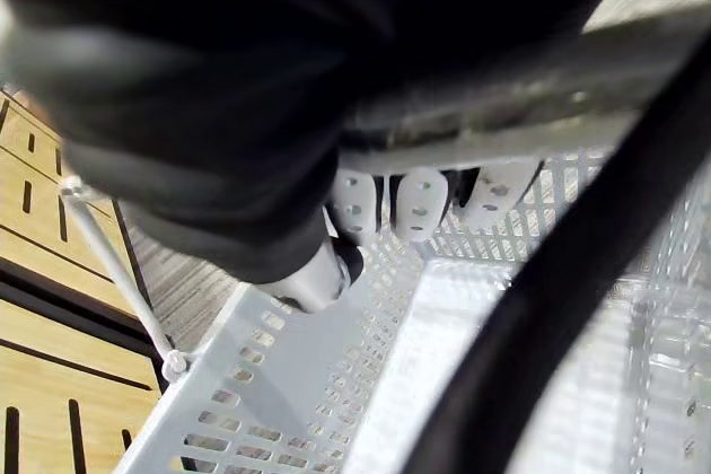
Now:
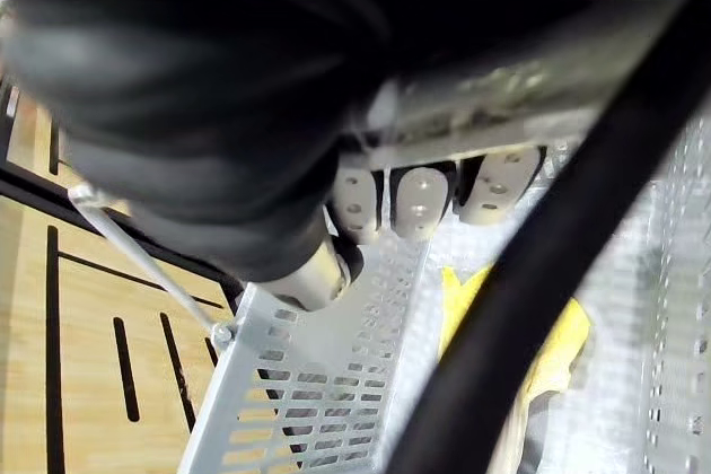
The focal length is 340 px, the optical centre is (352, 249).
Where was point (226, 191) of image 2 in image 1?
on the gripper
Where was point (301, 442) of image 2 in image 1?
out of view
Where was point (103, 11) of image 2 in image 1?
on the gripper
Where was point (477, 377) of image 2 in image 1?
on the gripper
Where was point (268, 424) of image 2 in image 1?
out of view
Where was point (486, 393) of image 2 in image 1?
on the gripper
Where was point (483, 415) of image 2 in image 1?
on the gripper
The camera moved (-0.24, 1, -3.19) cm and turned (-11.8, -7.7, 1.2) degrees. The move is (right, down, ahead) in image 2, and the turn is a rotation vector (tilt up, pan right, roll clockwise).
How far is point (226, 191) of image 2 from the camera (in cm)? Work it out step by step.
In image 1: it moves with the camera, so can't triangulate
Depth ~ 5.7 cm
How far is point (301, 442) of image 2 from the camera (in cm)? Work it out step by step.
In image 1: out of view, so can't triangulate
Depth ~ 24.5 cm
